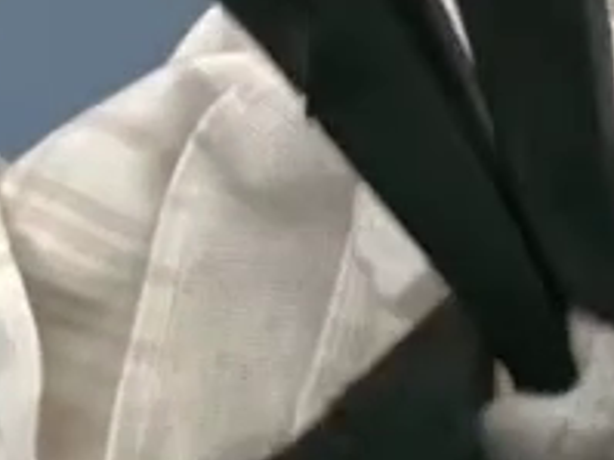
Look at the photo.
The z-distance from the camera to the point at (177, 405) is 0.220 m.
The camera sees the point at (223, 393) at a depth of 0.219 m.
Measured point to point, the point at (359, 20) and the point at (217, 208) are 0.154 m apart.
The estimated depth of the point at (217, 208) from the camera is 0.238 m.
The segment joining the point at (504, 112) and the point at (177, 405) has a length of 0.150 m.
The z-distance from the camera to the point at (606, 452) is 0.085 m.
